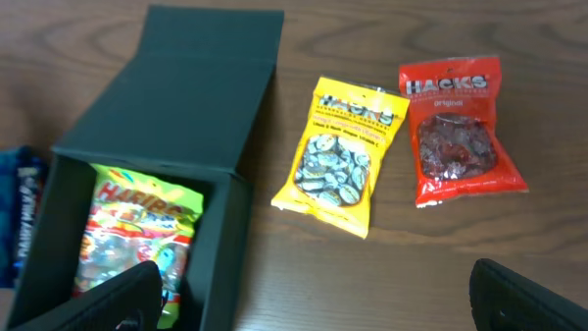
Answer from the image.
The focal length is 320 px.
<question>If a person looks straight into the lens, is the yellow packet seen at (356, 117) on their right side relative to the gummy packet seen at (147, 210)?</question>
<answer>no</answer>
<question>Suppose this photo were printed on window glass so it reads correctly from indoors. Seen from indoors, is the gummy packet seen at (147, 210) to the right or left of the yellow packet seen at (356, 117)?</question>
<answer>left</answer>
